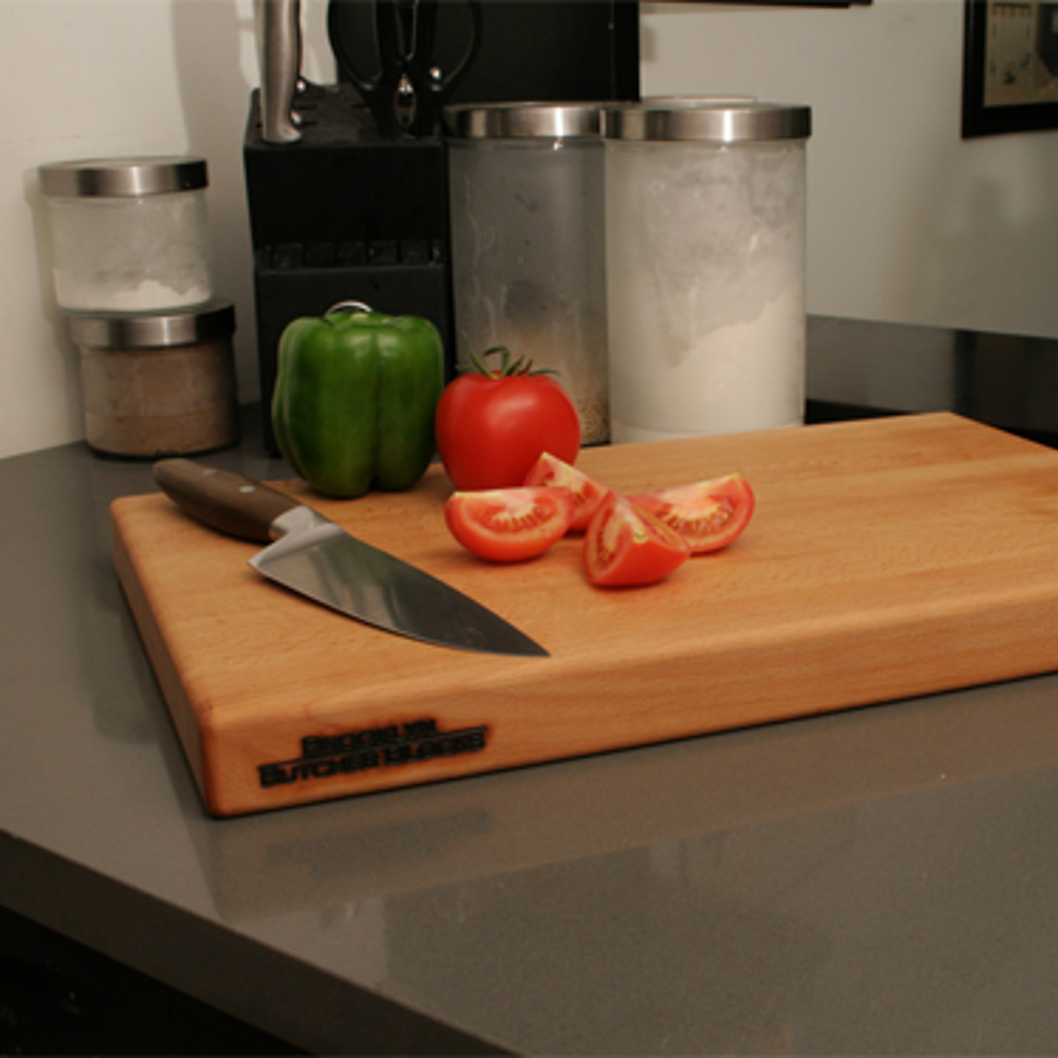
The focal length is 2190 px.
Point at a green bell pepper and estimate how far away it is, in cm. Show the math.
Pixel: (357, 400)
Endpoints: (346, 496), (366, 306)
Span in the image = √((366 - 346)² + (496 - 306)²) = 191 px
True span ≈ 11.2 cm
Depth = focal length · true span / span in the image = 2190 · 11.2 / 191 = 128.4 cm
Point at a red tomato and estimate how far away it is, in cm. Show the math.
Pixel: (502, 425)
Endpoints: (439, 448), (570, 400)
Span in the image = √((570 - 439)² + (448 - 400)²) = 140 px
True span ≈ 8.0 cm
Depth = focal length · true span / span in the image = 2190 · 8.0 / 140 = 125.1 cm
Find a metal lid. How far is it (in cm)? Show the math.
Pixel: (708, 123)
Endpoints: (606, 123), (810, 123)
Span in the image = 810 - 606 = 204 px
True span ≈ 12.7 cm
Depth = focal length · true span / span in the image = 2190 · 12.7 / 204 = 136.3 cm
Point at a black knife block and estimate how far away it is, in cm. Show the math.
Pixel: (343, 222)
Endpoints: (275, 451), (355, 91)
Span in the image = √((355 - 275)² + (451 - 91)²) = 369 px
True span ≈ 24.3 cm
Depth = focal length · true span / span in the image = 2190 · 24.3 / 369 = 144.2 cm
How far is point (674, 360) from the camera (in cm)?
142.6
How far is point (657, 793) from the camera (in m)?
1.028
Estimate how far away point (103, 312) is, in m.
1.460
